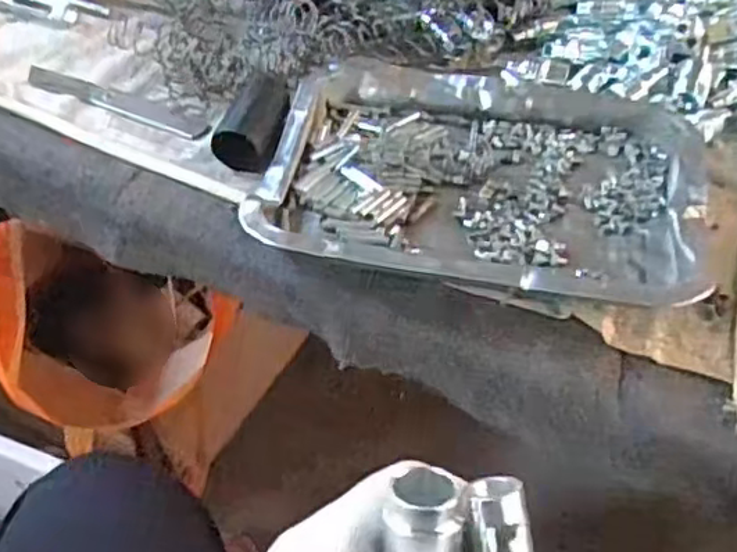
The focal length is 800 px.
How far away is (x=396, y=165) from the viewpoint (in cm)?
49.9

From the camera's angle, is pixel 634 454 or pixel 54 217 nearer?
pixel 634 454

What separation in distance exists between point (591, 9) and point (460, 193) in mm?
217

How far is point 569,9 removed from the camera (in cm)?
61.2

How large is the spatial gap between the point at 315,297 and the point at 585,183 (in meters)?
0.18

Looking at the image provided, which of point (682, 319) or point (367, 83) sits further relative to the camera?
point (367, 83)

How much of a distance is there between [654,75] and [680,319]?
0.21 metres

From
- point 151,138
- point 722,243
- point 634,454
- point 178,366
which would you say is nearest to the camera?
point 634,454

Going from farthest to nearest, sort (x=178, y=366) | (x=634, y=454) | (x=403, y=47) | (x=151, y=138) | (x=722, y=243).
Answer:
(x=178, y=366) → (x=403, y=47) → (x=151, y=138) → (x=722, y=243) → (x=634, y=454)

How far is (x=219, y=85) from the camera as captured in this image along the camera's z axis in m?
0.56

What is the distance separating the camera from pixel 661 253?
0.45 metres

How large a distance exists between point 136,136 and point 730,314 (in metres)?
0.38

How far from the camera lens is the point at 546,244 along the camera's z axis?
45.6 centimetres

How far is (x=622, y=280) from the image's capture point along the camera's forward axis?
1.427 feet

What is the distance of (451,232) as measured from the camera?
47.2cm

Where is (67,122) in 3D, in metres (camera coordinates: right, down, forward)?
(-0.205, -0.105, 0.539)

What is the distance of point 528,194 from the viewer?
0.49m

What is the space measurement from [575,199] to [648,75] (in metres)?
0.14

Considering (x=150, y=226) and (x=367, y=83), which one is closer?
(x=150, y=226)

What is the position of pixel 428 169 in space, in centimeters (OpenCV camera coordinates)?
(3.8, -6.7, 50.3)

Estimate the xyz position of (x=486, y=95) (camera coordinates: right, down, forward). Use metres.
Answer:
(0.079, -0.122, 0.537)

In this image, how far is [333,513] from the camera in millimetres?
253
